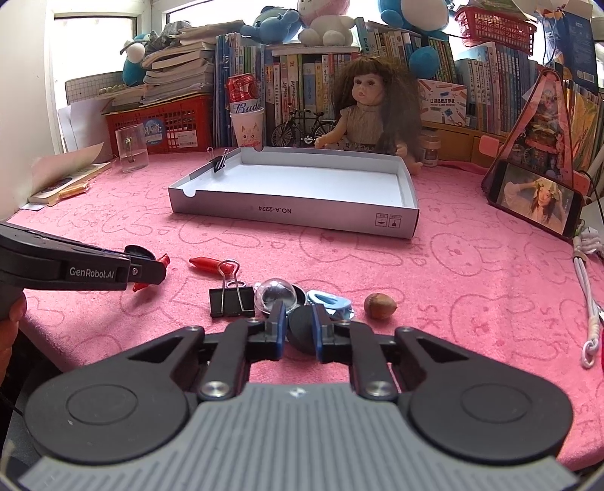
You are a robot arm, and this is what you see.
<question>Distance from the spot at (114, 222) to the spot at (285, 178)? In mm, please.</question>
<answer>273mm</answer>
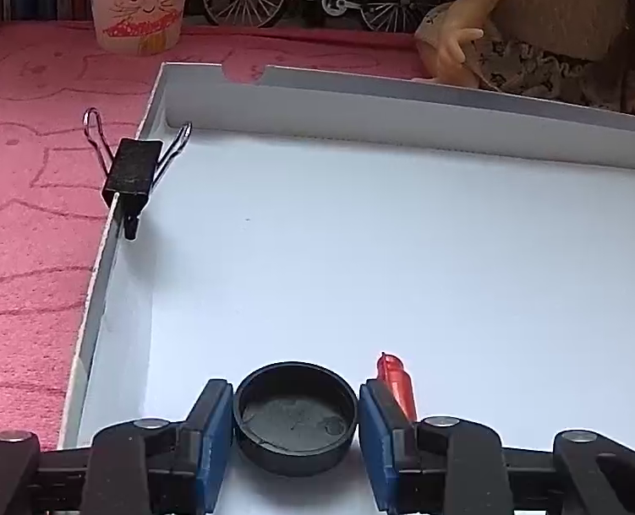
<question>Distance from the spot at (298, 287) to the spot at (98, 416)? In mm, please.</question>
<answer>94mm</answer>
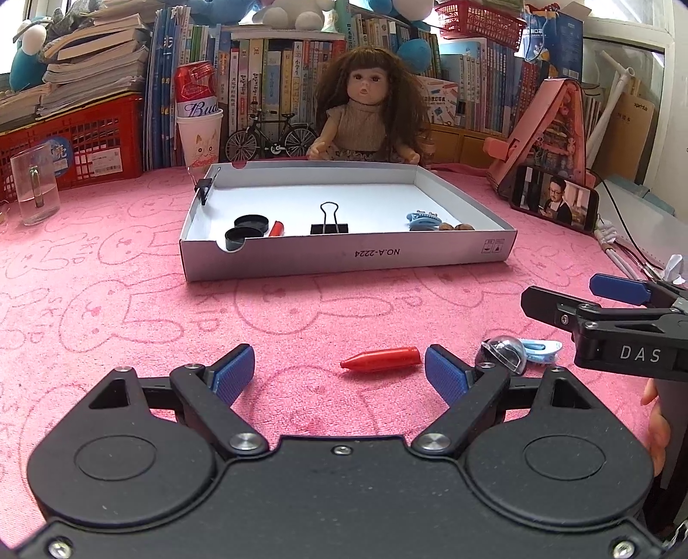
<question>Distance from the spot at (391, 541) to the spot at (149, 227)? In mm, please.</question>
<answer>346mm</answer>
